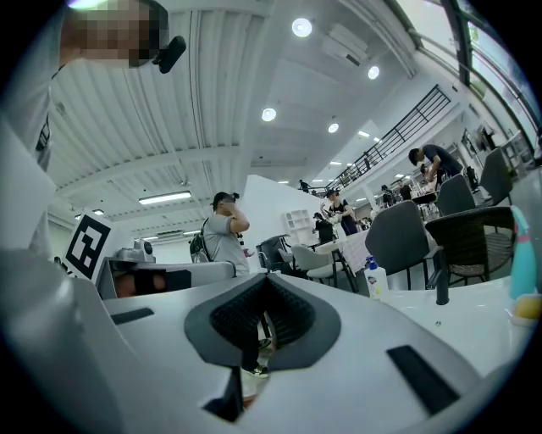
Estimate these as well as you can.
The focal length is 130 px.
estimated 3D distance, the point at (190, 208) to the point at (355, 235): 3.88 m
depth at the point at (190, 208): 3.35 m
the point at (353, 256) → the point at (326, 108) length: 5.73 m
the point at (273, 240) z distance from camera: 2.69 m
sensor-to-point at (186, 108) distance: 1.18 m
the point at (353, 256) vs the point at (262, 193) nearer: the point at (353, 256)
the point at (262, 193) / the point at (273, 240) distance: 2.04 m
the point at (326, 108)/the point at (355, 235) closer to camera: the point at (355, 235)
